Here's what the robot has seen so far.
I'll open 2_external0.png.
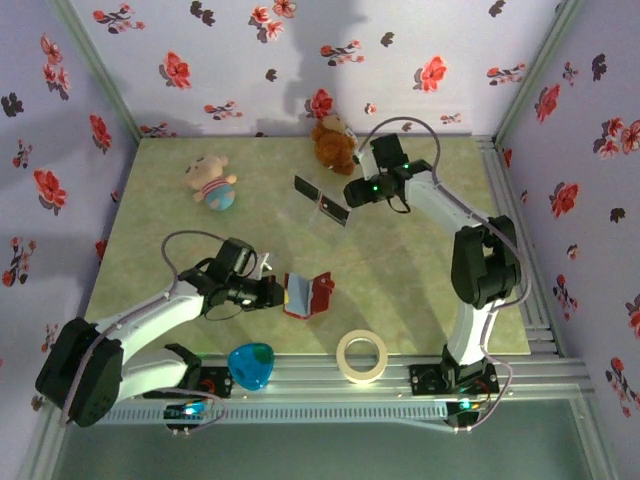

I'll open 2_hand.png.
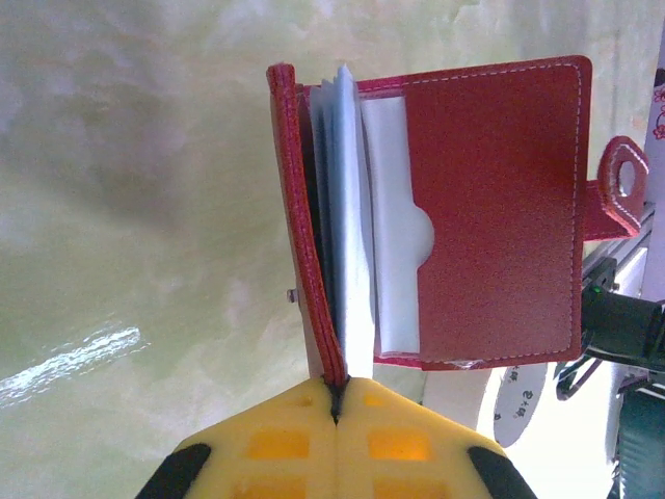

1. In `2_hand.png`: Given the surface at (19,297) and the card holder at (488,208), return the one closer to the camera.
The surface at (19,297)
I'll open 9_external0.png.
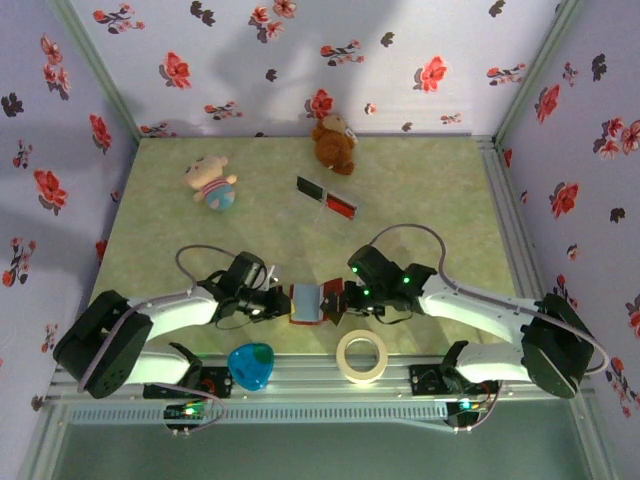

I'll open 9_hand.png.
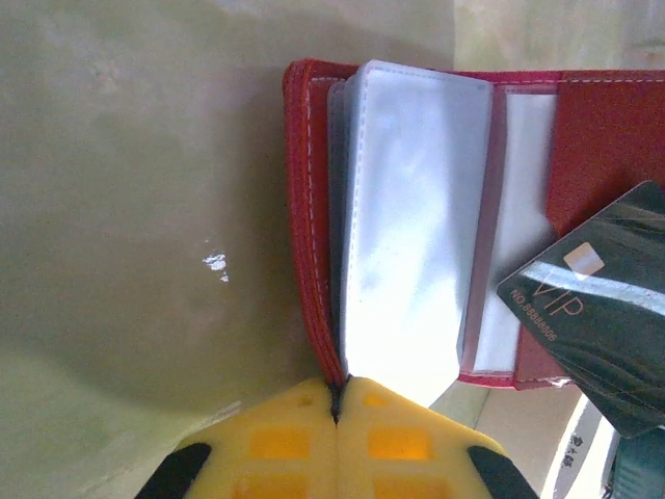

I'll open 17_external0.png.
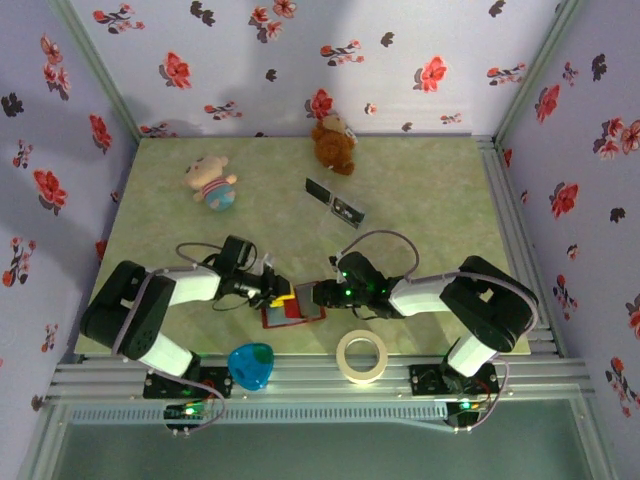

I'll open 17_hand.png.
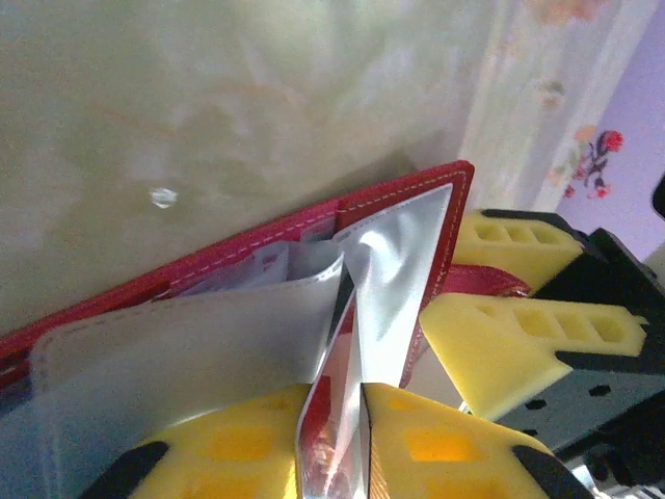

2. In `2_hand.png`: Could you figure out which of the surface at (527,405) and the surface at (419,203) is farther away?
The surface at (527,405)
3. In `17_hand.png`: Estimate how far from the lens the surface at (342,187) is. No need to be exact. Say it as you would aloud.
Ten centimetres
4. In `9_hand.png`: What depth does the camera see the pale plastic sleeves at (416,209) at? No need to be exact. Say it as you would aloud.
Ten centimetres
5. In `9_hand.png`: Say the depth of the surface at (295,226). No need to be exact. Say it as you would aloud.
Eight centimetres
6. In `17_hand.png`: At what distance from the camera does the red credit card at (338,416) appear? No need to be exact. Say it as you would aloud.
Ten centimetres
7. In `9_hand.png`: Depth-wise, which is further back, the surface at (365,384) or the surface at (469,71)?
The surface at (469,71)
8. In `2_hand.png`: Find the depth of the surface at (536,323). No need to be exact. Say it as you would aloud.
Fourteen centimetres
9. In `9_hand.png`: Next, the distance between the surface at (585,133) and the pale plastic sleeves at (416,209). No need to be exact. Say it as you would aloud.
Six centimetres
